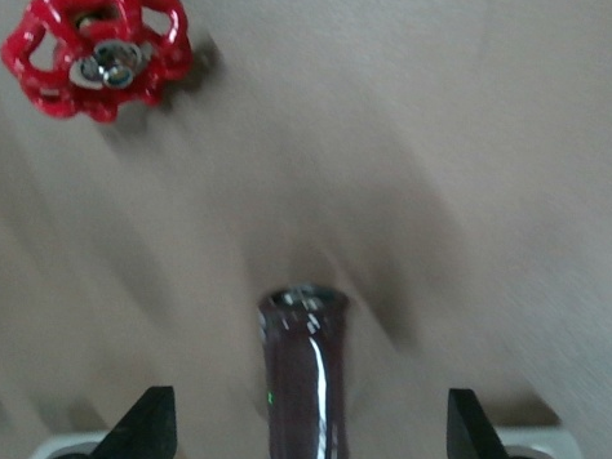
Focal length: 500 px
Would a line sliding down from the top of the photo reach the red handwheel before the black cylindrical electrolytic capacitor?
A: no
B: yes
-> B
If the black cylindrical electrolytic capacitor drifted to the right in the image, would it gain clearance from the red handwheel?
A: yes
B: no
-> A
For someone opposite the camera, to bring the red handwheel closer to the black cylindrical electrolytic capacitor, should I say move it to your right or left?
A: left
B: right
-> A
